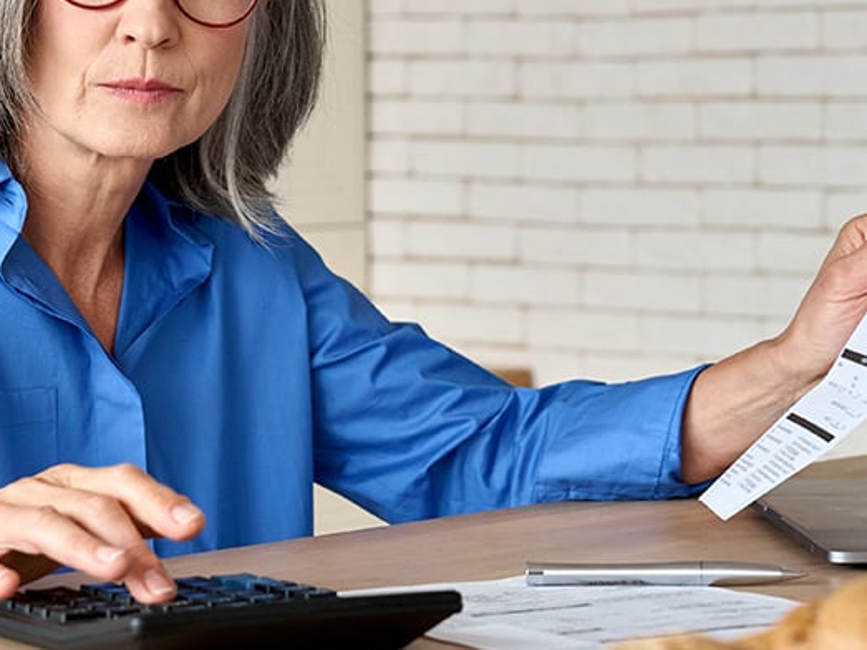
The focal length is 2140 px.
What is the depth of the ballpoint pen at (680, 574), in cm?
144.9
